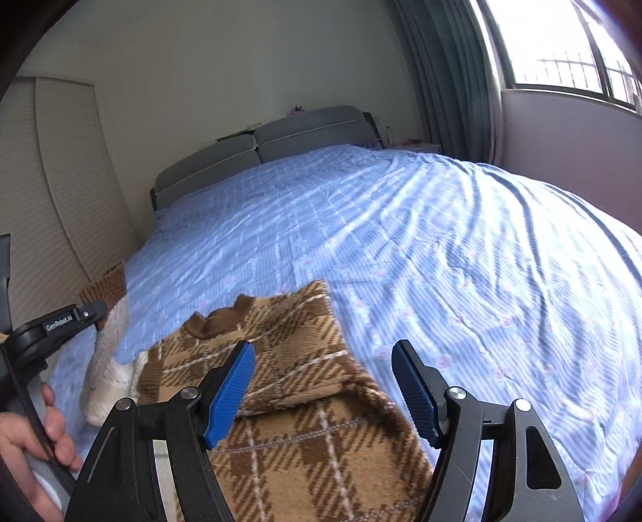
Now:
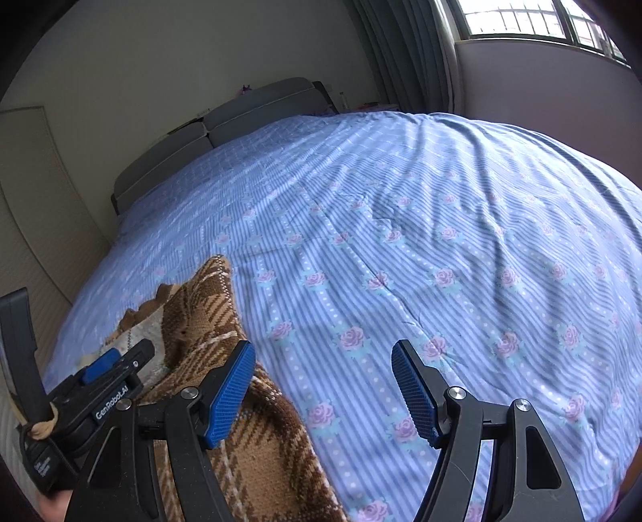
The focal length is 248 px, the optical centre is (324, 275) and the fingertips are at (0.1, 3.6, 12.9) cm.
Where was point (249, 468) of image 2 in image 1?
[360, 468]
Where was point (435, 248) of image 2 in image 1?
[499, 298]
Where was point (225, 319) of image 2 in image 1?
[336, 338]
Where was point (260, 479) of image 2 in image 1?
[371, 476]
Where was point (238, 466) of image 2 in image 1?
[349, 467]
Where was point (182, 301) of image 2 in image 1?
[278, 316]
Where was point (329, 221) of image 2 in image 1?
[411, 263]
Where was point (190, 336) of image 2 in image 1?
[296, 350]
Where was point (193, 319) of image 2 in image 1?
[299, 334]
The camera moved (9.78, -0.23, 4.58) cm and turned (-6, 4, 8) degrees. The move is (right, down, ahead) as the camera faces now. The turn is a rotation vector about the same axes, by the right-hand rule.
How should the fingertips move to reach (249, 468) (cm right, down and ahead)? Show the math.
In image 1: (360, 468)
Lens distortion: too large to triangulate
Depth: about 13.8 cm
Right of the camera: about -5.6 cm
Down from the camera: about 14.5 cm
Offset = (right, down, depth) - fingertips = (-5.6, 14.5, 13.8) - (0.1, 3.6, 12.9) = (-5.7, 10.9, 0.9) cm
Would closing now pinch that exact spot? no
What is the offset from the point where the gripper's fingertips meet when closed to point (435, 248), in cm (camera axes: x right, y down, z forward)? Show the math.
In image 1: (499, 298)
Lens distortion: too large to triangulate
Depth: about 24.3 cm
Right of the camera: about 11.8 cm
Down from the camera: about -2.8 cm
Offset = (right, down, depth) - fingertips = (11.8, -2.8, 24.3) - (0.1, 3.6, 12.9) = (11.7, -6.4, 11.4) cm
Would closing now pinch that exact spot? no
